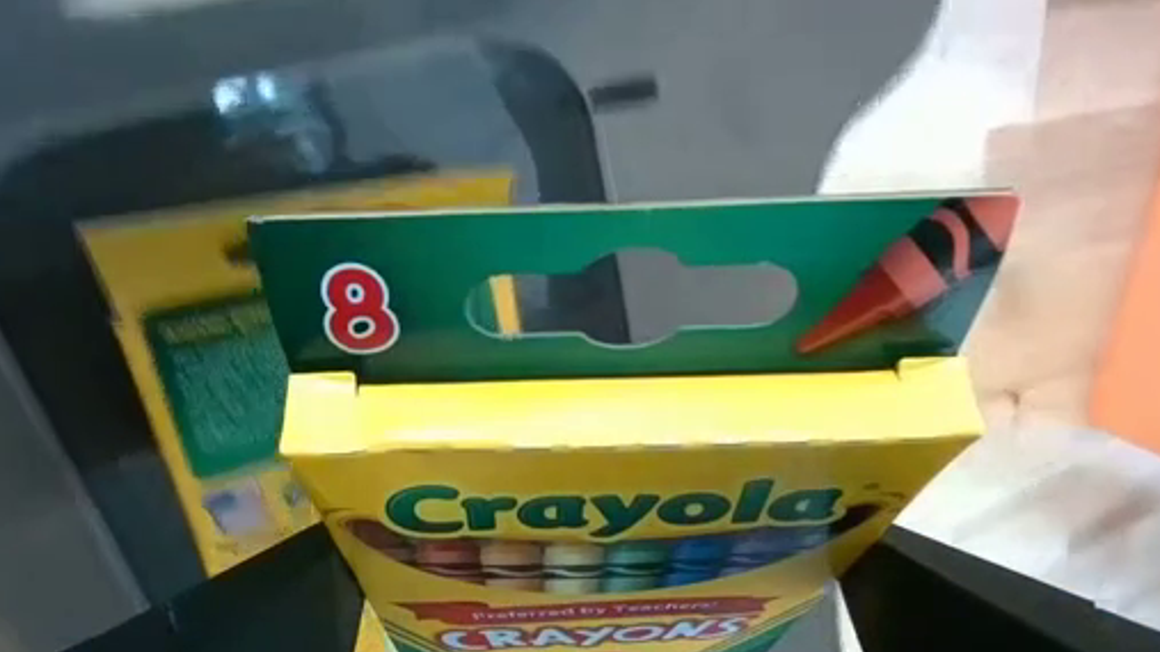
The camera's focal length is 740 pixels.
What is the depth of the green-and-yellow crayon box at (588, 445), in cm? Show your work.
Real span ≈ 6.8 cm
Edges: (285, 456), (980, 432)
Span in the image = √((980 - 285)² + (456 - 432)²) = 695 px
Depth = focal length × real span / span in the image = 740 × 6.8 / 695 = 7.2 cm
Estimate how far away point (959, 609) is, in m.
0.080
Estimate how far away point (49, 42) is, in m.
0.129
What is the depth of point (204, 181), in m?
0.144
